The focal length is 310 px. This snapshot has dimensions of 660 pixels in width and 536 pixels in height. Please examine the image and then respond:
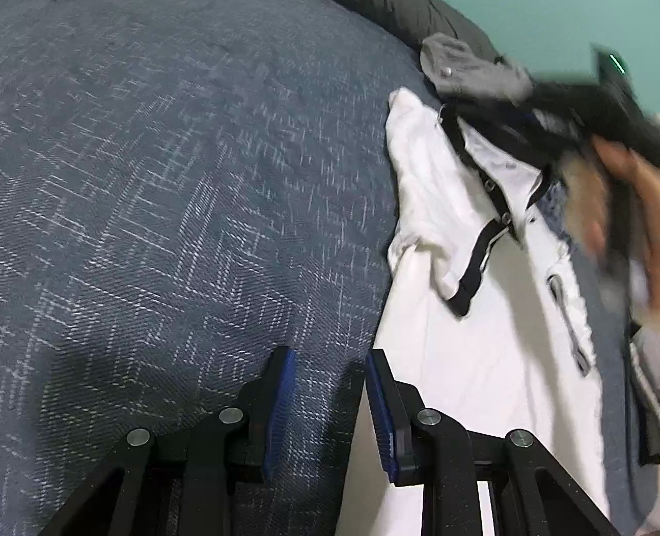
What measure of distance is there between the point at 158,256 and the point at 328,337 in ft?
0.26

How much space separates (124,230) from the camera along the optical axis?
103 millimetres

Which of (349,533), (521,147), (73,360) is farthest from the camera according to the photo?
(521,147)

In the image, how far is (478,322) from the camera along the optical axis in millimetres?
203

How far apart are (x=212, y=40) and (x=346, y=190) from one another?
181mm

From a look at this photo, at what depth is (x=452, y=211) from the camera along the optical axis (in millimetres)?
243

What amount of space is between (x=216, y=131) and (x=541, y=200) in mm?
657

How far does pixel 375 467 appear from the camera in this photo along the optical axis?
115mm

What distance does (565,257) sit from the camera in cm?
42.3

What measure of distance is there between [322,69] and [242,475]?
12.73 inches

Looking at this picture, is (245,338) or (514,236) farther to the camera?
(514,236)

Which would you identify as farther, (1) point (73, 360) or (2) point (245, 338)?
(2) point (245, 338)

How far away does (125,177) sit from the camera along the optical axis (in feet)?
0.37

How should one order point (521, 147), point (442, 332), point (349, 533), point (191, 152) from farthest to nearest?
point (521, 147) → point (442, 332) → point (191, 152) → point (349, 533)

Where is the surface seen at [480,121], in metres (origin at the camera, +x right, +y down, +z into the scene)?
(0.216, -0.210, 0.380)

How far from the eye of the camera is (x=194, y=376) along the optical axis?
0.318ft

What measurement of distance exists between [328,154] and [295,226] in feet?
0.24

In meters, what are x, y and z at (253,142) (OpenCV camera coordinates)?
(-0.043, -0.072, 0.166)

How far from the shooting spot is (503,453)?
0.215ft

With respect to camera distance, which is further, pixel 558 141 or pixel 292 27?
pixel 292 27

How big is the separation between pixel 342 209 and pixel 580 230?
0.568ft

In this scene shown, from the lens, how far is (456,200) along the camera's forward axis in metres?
0.26

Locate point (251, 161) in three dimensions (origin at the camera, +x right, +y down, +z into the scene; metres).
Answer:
(-0.042, -0.057, 0.157)
